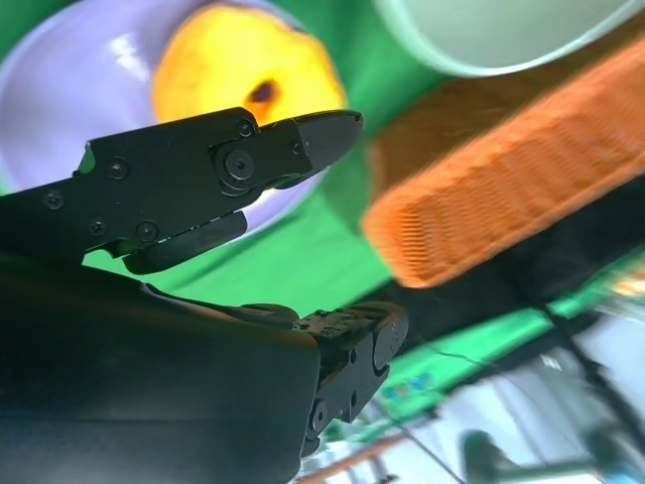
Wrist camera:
1. Camera distance of the point at (321, 15) in centimeters?
22.7 cm or so.
2. what is distance of the point at (223, 167) to the camera
Report lengths in centimeters.
8.1 cm from the camera.
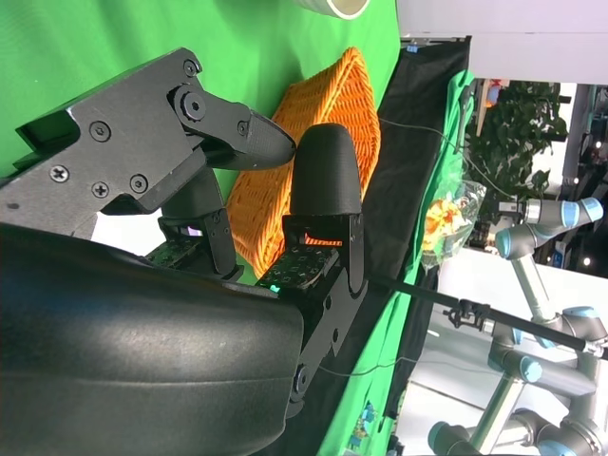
3. Camera distance of the point at (560, 437) in centimeters?
135.6 cm or so.
4. what is distance of the point at (506, 355) to the camera
Report lengths in centimeters.
133.7 cm from the camera.
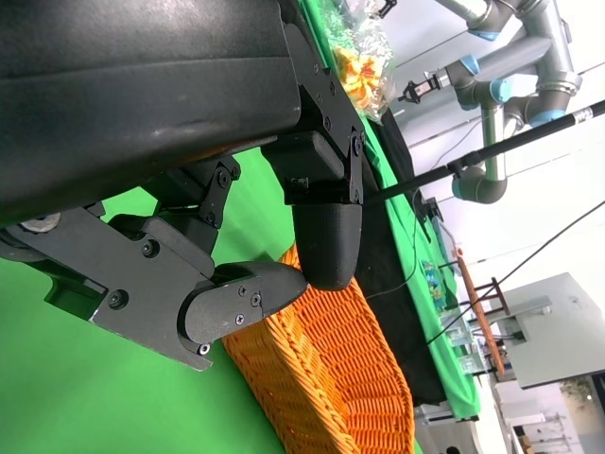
5. Camera distance of the point at (121, 412) in centimeters?
23.8 cm or so.
6. what is distance of the point at (308, 357) to the camera
Report lengths in centimeters.
44.5 cm from the camera.
